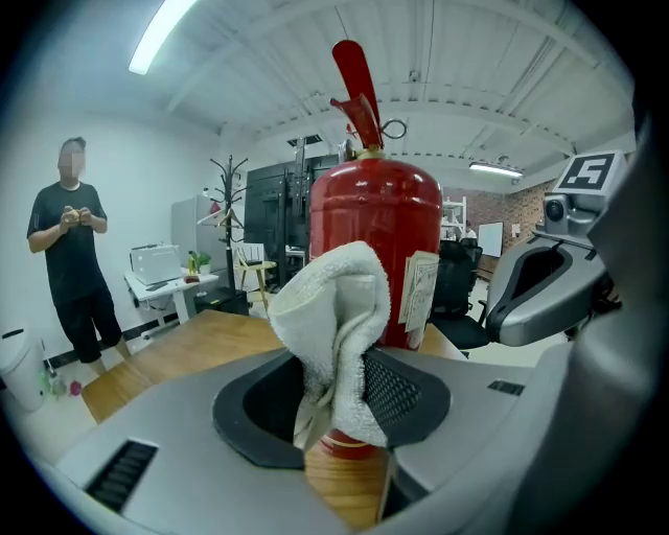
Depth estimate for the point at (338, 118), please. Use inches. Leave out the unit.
67.5
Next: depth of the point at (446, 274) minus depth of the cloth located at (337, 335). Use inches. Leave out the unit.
43.8
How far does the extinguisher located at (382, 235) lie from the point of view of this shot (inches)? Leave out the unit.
3.9
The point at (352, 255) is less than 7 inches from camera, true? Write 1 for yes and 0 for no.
1
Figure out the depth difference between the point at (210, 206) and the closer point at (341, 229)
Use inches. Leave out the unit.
51.4
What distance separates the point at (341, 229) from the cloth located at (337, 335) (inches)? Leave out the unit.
2.8
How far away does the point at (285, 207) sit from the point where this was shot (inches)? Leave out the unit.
41.6
